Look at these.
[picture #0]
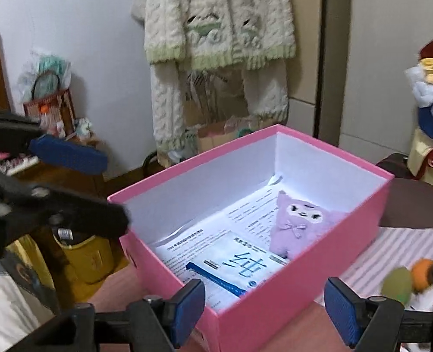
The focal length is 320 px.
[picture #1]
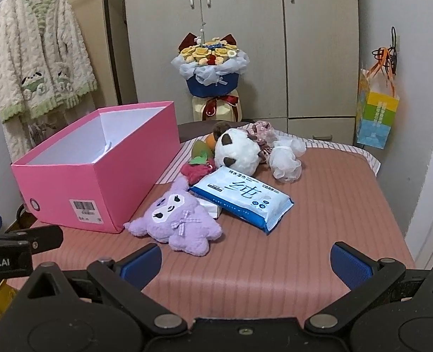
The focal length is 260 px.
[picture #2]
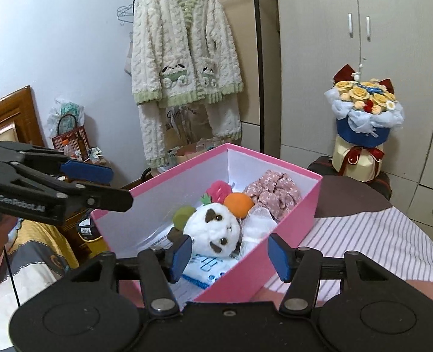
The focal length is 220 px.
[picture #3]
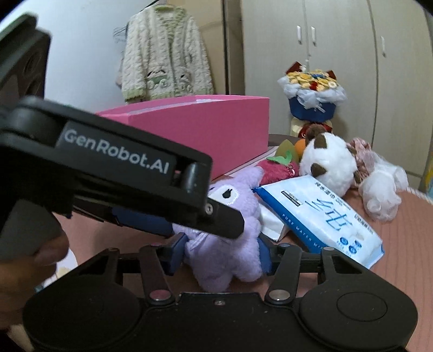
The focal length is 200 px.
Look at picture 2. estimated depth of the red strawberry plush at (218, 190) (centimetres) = 38
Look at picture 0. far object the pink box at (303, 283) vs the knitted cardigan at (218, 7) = knitted cardigan
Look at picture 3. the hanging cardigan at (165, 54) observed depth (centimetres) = 90
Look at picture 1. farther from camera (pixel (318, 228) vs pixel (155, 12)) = pixel (155, 12)
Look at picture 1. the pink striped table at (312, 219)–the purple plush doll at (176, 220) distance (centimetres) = 18
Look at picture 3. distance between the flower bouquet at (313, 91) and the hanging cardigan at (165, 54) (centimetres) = 81
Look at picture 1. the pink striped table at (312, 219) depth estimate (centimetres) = 34
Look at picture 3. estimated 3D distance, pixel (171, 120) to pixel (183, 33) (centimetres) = 116
